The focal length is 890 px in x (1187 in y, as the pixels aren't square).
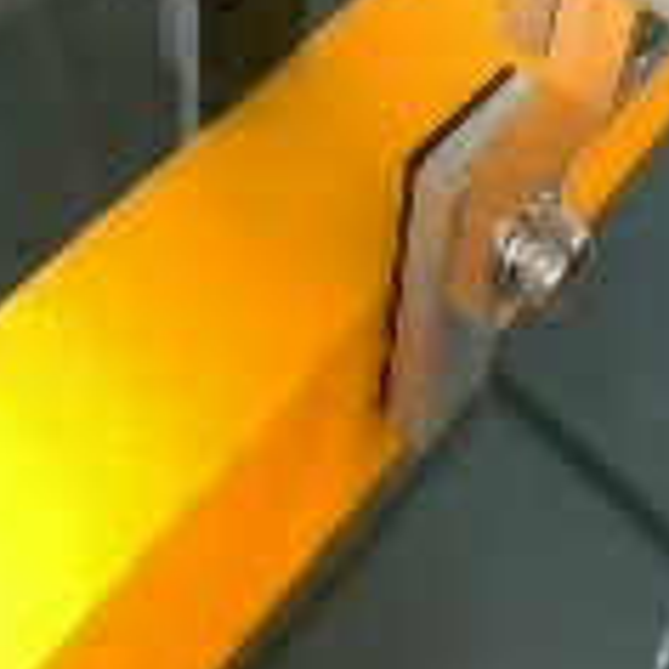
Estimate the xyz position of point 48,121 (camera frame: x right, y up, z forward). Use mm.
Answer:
(-101, 56, 314)

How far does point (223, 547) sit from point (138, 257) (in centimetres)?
3.6

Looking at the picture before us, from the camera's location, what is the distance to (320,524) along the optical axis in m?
0.152

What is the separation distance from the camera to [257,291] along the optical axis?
13.4 cm

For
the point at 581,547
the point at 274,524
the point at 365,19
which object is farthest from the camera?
the point at 581,547

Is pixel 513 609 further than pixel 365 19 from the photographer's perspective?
Yes

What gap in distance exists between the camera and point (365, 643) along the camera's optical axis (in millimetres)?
363

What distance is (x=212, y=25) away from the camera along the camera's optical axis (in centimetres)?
14.6

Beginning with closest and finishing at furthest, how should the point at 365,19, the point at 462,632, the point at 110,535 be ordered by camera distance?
the point at 110,535 < the point at 365,19 < the point at 462,632

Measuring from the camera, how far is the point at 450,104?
0.526 ft

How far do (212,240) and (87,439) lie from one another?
33mm

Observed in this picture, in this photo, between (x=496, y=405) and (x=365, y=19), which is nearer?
(x=365, y=19)

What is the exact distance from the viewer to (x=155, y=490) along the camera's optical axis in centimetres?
11.4

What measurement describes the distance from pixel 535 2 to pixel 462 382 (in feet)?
0.144

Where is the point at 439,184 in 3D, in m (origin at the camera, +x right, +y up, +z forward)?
(0.013, 0.014, 0.119)

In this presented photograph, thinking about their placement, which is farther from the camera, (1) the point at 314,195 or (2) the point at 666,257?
(2) the point at 666,257

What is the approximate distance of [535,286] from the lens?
0.398 feet

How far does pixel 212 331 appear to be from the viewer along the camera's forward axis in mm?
129

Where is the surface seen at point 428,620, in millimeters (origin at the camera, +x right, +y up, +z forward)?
(39, -91, 371)

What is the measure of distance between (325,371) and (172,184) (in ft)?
0.118

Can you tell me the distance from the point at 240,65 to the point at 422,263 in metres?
0.048

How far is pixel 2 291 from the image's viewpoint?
0.301m
